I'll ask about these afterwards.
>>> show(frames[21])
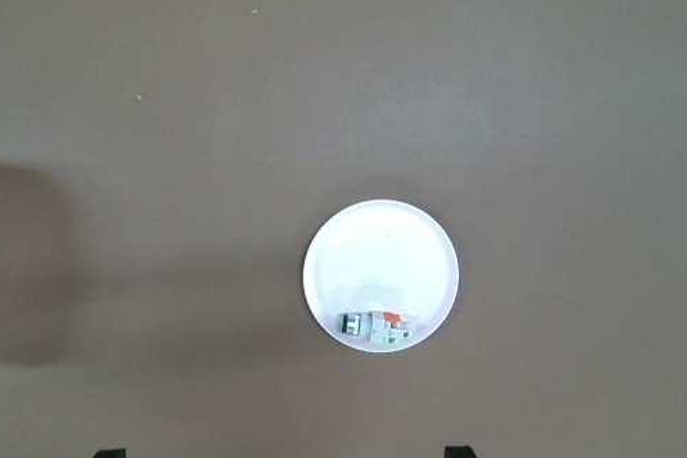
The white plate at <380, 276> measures 0.19 metres across.
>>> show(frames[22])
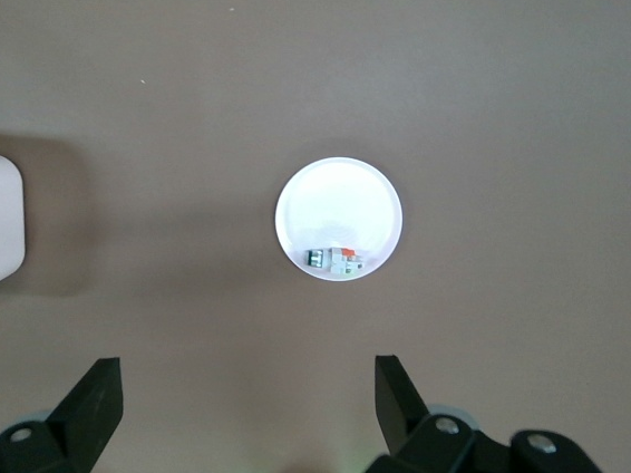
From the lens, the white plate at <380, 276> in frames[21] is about 0.66 metres away.
